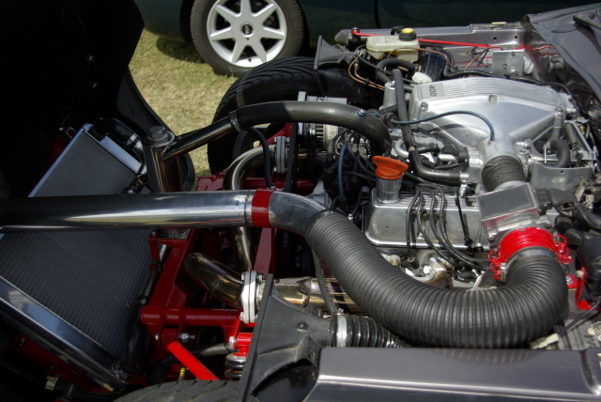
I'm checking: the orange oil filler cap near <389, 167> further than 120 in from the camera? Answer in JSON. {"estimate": false}
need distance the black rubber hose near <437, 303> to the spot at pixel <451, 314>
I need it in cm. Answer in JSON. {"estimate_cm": 3.1}
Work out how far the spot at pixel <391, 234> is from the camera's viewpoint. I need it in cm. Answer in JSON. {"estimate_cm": 145.6}
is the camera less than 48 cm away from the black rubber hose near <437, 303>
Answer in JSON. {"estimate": false}
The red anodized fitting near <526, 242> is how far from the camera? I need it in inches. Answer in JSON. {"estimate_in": 46.8}
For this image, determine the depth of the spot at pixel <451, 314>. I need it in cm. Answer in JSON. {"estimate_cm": 111.8}
